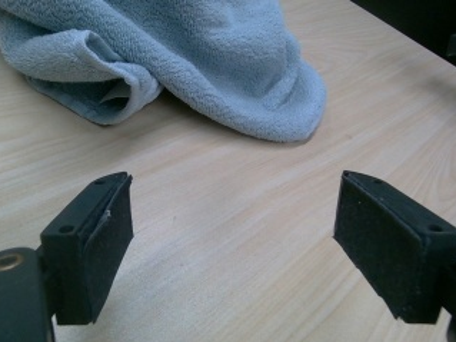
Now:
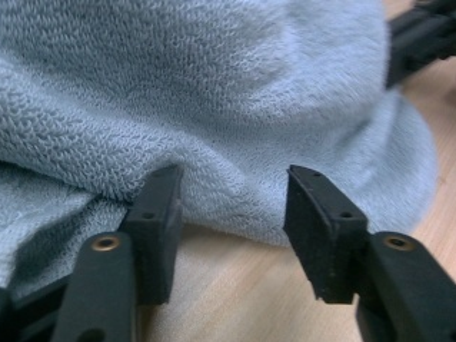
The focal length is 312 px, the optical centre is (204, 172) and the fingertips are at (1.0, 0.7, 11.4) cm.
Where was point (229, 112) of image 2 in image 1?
[197, 39]
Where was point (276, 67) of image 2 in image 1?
[223, 20]
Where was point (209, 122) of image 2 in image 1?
[187, 47]
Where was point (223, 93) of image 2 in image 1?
[194, 25]
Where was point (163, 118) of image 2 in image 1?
[162, 42]
